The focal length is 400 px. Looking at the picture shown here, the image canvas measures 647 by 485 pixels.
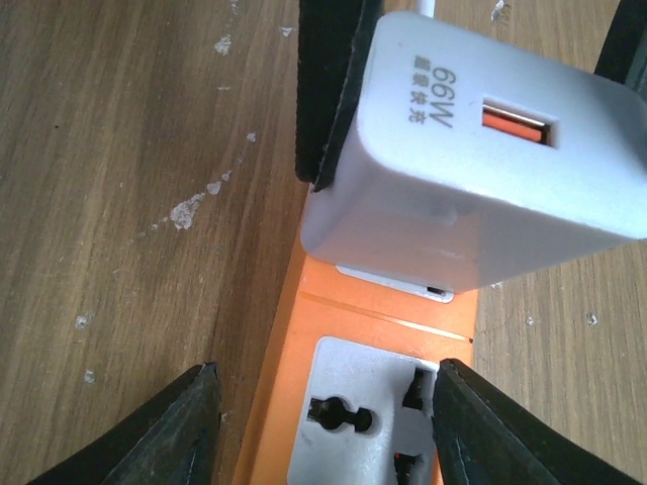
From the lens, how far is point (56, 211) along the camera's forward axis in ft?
0.382

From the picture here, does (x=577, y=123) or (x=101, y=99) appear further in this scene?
(x=101, y=99)

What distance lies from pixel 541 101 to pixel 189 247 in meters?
0.100

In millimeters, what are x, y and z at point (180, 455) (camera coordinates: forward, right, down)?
(73, -26, 39)

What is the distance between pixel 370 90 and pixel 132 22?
4.95 inches

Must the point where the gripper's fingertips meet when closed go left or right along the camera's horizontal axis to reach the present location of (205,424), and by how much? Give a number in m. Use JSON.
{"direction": "left", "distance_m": 0.026}

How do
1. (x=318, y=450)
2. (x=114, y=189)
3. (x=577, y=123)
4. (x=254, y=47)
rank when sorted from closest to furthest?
(x=577, y=123)
(x=318, y=450)
(x=114, y=189)
(x=254, y=47)

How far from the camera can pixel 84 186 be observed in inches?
4.73

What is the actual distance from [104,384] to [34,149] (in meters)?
0.074

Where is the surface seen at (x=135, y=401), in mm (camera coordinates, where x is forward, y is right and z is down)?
(108, -51, 43)

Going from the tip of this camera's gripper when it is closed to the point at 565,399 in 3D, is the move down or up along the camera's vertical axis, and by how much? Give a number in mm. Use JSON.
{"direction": "down", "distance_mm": 20}

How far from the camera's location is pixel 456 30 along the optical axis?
0.205 ft

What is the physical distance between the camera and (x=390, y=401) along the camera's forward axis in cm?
9.4

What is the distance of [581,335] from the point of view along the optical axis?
0.148m

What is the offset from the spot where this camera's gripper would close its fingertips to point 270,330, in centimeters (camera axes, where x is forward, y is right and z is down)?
(2.7, -1.7, -0.8)

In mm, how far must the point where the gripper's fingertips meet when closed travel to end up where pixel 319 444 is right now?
12

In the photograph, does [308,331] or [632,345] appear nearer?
[308,331]

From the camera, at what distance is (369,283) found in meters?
0.100

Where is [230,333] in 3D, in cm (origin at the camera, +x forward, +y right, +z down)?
(11.9, -2.7, 2.6)

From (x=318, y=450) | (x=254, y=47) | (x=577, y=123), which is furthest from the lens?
(x=254, y=47)

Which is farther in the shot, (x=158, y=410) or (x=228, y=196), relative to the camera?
(x=228, y=196)

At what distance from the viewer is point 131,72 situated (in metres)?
0.134

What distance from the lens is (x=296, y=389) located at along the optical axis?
0.089 m

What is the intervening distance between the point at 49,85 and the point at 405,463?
152 millimetres

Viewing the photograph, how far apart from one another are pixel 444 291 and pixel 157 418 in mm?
73

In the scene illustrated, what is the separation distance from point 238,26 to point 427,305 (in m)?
0.124

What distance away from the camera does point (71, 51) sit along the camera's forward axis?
0.131 m
